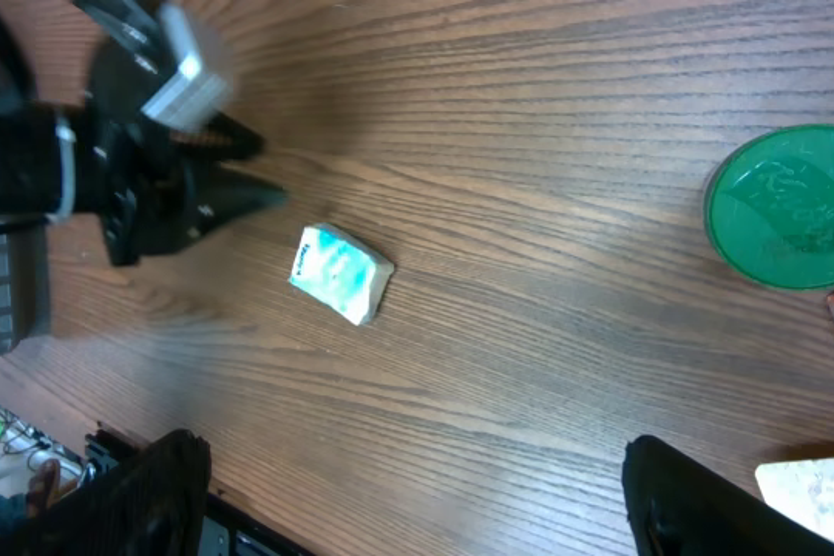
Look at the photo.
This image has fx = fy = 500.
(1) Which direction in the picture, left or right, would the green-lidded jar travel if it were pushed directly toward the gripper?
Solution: left
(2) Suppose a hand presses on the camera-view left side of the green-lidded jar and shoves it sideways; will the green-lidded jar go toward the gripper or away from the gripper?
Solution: away from the gripper
